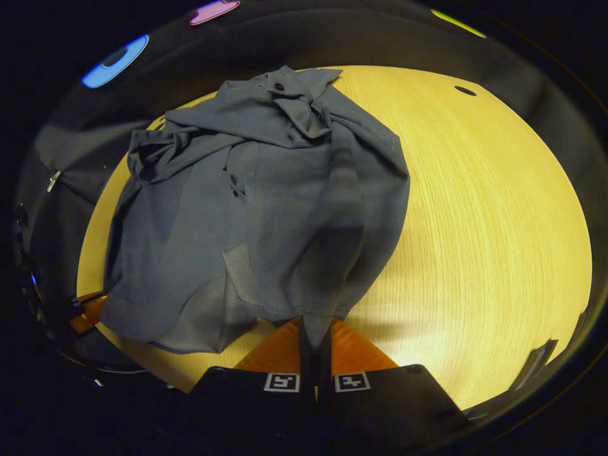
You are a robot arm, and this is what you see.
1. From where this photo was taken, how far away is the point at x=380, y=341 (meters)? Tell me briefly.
I'd say 0.12 metres.
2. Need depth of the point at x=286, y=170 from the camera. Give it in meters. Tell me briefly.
Somewhere near 0.19 metres.
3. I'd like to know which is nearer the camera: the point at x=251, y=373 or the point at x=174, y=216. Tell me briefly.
The point at x=251, y=373, it seems.
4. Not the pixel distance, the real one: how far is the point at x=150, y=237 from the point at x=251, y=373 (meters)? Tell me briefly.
About 0.23 metres.
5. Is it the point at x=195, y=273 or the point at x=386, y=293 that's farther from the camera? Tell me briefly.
The point at x=195, y=273 is the farther one.
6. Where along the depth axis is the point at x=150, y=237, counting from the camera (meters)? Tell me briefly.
0.20 metres, roughly.
